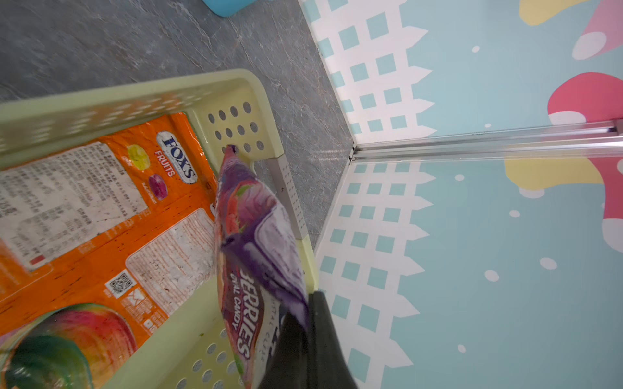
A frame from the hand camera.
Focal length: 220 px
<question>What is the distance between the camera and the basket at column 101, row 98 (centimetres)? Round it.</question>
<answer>9 centimetres.</answer>
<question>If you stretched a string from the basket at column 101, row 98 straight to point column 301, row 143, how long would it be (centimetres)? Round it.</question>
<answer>26 centimetres.</answer>
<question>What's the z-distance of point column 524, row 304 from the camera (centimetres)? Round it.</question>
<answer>27 centimetres.</answer>
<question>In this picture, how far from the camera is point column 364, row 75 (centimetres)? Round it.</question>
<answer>43 centimetres.</answer>
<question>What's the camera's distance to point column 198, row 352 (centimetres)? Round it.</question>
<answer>20 centimetres.</answer>
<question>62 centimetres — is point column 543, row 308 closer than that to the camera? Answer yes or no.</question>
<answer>Yes.</answer>
